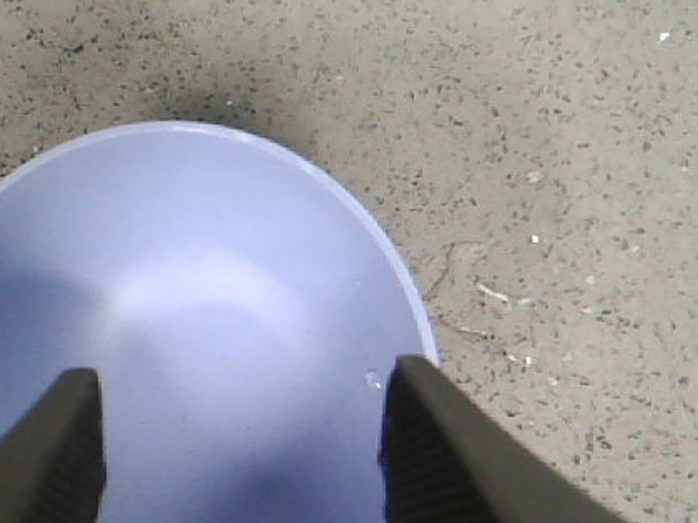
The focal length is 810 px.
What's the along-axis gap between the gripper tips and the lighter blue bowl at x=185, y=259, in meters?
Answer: Approximately 0.165 m.
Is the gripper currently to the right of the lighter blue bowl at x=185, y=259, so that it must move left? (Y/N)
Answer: Y
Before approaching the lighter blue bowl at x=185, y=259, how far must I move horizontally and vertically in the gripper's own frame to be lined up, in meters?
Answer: Left: 0.021 m; down: 0.050 m.
